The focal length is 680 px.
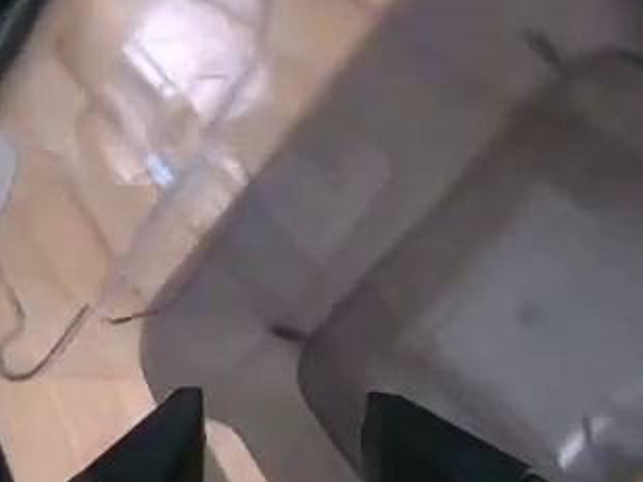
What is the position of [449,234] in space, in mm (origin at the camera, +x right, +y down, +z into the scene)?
(47, -2, 264)

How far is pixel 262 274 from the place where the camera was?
312 millimetres

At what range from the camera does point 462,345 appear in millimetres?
249

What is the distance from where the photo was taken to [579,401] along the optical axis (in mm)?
222

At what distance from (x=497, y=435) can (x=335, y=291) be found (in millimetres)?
88

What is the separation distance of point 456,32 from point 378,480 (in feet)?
0.753

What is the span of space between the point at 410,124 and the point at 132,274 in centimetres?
17.7

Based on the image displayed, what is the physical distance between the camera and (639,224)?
229 millimetres

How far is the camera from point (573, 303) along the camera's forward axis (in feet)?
0.764

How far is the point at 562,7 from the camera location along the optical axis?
0.871ft

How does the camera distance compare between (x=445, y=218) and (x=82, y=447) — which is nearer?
(x=445, y=218)

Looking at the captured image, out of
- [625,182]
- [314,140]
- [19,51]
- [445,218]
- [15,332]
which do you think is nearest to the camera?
[625,182]

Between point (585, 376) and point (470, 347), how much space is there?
3.9 cm

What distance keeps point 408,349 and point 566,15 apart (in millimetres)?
133

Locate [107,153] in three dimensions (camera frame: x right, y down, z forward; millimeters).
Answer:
(-135, -55, 418)

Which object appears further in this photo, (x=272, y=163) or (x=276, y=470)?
(x=272, y=163)

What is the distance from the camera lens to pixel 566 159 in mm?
248

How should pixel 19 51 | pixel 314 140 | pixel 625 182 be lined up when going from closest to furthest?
pixel 625 182 → pixel 314 140 → pixel 19 51

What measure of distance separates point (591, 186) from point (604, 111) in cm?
2.7

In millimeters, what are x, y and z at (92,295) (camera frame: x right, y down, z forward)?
(-136, 32, 387)

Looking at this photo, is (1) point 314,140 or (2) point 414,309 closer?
(2) point 414,309

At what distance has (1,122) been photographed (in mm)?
514

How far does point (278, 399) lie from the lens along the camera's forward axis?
0.286 meters
